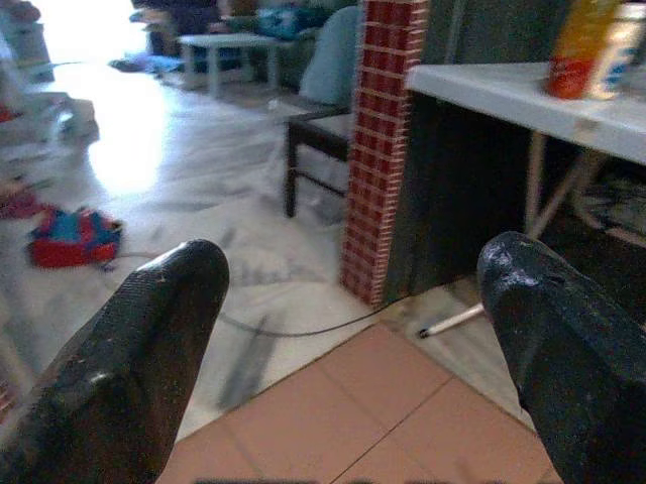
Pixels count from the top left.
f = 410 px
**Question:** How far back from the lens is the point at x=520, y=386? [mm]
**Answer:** 77mm

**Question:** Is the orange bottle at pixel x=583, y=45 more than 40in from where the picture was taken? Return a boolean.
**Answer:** false

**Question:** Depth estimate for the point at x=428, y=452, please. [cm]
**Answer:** 87.8cm

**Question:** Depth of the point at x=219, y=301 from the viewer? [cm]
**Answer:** 9.6cm

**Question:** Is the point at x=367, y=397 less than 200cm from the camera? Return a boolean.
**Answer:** true

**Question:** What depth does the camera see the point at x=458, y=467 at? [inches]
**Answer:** 33.8in

